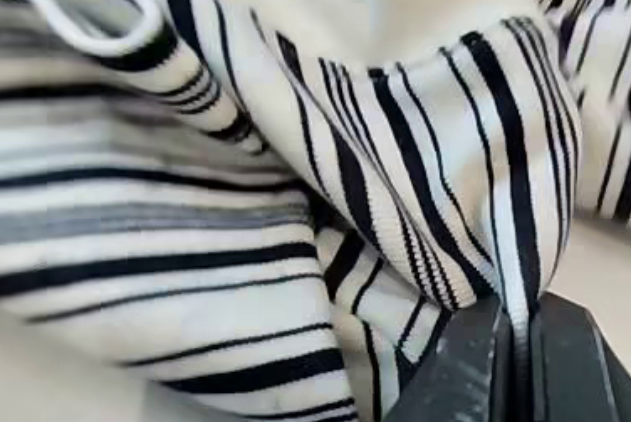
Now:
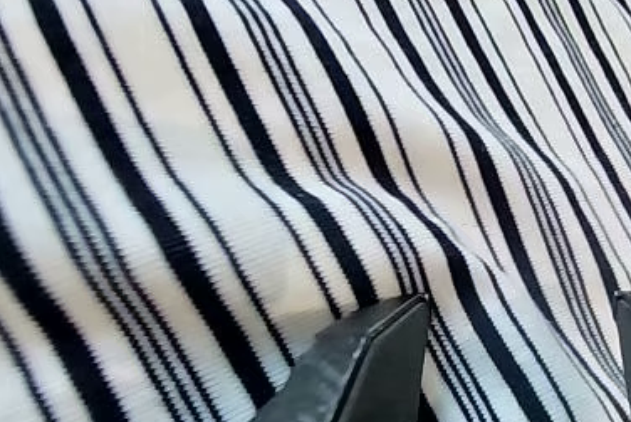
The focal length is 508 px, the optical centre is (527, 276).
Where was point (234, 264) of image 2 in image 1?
moved
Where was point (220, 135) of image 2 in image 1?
moved
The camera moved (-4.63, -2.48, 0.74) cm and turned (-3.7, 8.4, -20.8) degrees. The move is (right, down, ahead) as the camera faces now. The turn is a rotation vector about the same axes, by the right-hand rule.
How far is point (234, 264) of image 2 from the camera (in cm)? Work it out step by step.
Match in image 1: it moved, so can't triangulate
Depth by eye ~ 8.2 cm
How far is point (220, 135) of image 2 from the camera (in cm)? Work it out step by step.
Match in image 1: it moved, so can't triangulate
Depth by eye ~ 9.0 cm
